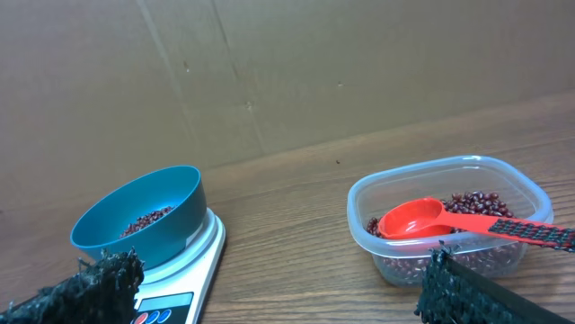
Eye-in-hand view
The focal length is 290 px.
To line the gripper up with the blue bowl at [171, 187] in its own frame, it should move 18 cm to the left and 15 cm down.
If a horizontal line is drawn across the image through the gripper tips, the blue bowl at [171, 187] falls above it.
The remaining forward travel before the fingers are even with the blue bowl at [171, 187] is 32 cm.
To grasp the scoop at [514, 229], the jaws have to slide right.
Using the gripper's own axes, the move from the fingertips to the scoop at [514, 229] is 16 cm to the right, 5 cm down and 9 cm forward.
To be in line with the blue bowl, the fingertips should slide 18 cm to the left.
